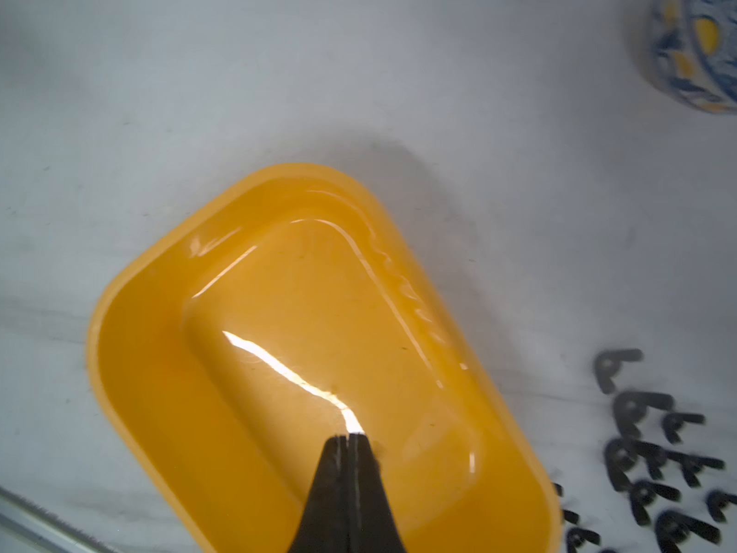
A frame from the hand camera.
> Tell me how far into the scene the spot at 600,25 sits, measured from the camera.
8.3 inches
> What's the camera depth reading for the spot at 667,432?
9.2 inches
> Quick one: depth of the spot at 323,340?
8.1 inches
> Please compute the straight-line distance between the spot at 323,340 and the spot at 600,25.
10.4 inches
> Would you say the spot at 102,516 lies more than 4 inches from where the camera is?
Yes
> Give the depth of the spot at 394,312 relative to the camera.
8.2 inches
> does the spot at 363,102 sit further than 5 inches away from the lens
Yes
